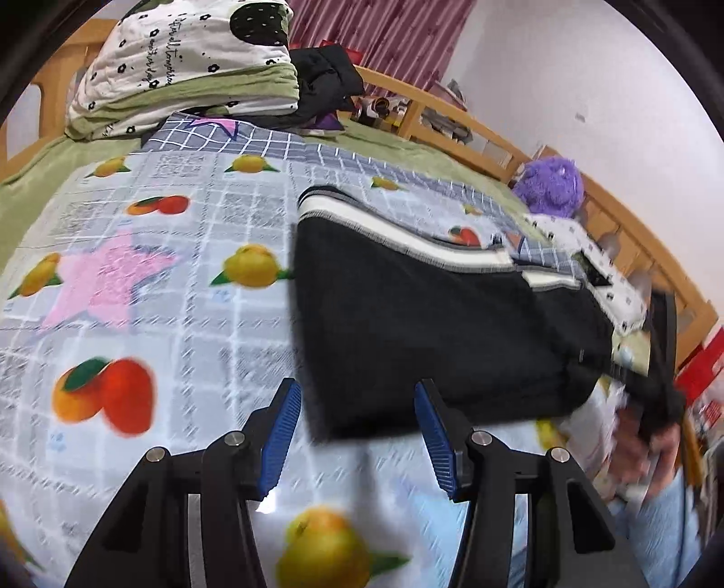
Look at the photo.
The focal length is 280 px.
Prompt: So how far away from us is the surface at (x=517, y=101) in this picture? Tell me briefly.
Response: 127.8 centimeters or so.

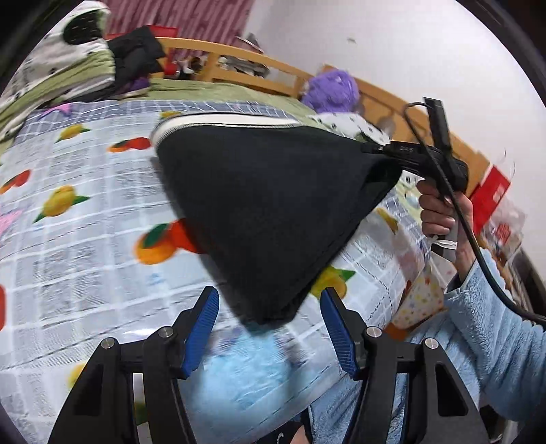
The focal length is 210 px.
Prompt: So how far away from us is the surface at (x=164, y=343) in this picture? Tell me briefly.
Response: 6.5 centimeters or so.

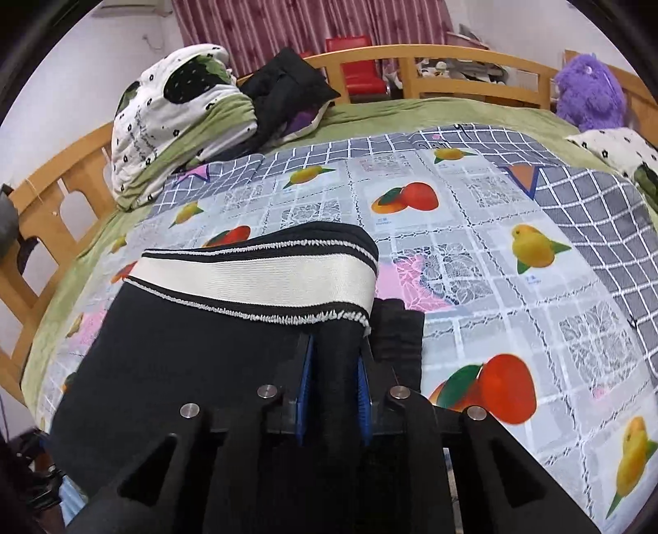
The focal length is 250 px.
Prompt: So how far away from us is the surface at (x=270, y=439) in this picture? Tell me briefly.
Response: 6.1 centimeters or so.

